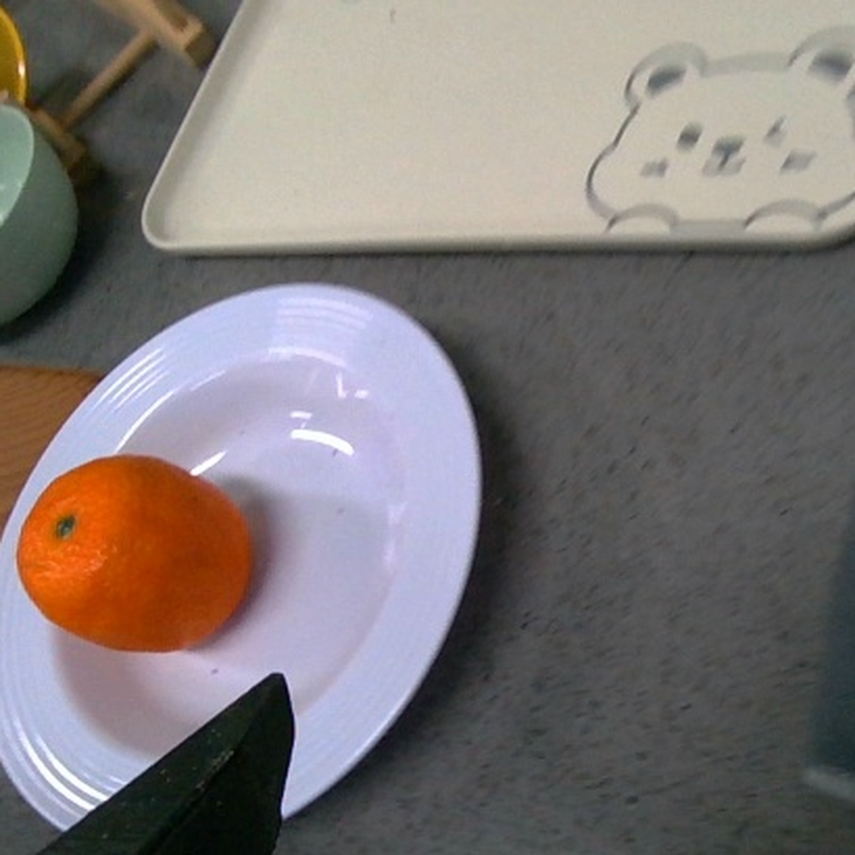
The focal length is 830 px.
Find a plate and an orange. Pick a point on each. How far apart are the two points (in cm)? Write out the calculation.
Plate: pixel (307, 397), depth ≈ 35.4 cm
Orange: pixel (136, 553), depth ≈ 28.0 cm
Difference across the image ≈ 7.3 cm
Depth difference = 35.4 − 28.0 = 7.4 cm
Distance = √(difference across the image² + depth difference²) = √(7.3² + 7.4²) = 10.4 cm
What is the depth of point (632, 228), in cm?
34.4
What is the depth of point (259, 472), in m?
0.357
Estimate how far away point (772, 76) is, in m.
0.349
